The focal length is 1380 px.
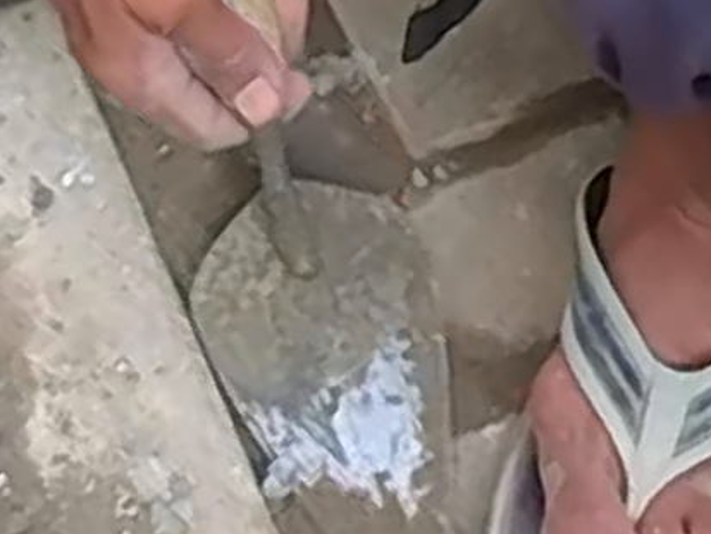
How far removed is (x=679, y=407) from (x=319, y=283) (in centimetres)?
14.3

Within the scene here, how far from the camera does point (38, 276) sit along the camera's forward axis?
1.753ft

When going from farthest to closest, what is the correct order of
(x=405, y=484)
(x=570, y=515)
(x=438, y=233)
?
1. (x=438, y=233)
2. (x=405, y=484)
3. (x=570, y=515)

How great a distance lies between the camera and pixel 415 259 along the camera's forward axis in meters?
0.530

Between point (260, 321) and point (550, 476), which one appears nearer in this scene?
point (550, 476)

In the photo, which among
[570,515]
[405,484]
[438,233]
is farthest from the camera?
[438,233]

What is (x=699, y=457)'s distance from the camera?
18.11 inches

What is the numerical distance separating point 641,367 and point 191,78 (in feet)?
0.599

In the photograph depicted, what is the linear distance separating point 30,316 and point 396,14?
8.26 inches

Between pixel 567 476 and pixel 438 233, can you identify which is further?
pixel 438 233

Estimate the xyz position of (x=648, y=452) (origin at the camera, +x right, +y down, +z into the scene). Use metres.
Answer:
(0.096, 0.060, 0.458)

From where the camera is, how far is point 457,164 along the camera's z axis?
1.897 ft

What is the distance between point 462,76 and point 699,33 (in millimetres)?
297

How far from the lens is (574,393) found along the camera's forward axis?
471mm

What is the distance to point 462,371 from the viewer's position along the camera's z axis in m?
0.529

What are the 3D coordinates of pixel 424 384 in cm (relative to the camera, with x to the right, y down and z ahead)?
(2.5, 4.4, 51.7)

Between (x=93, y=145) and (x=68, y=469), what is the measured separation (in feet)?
0.451

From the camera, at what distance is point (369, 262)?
528 mm

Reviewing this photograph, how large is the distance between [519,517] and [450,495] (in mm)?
33

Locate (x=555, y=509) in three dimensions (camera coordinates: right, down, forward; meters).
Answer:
(0.065, 0.079, 0.459)

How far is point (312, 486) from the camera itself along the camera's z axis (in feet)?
1.649

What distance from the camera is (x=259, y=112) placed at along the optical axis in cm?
48.4

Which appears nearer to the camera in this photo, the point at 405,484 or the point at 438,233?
the point at 405,484
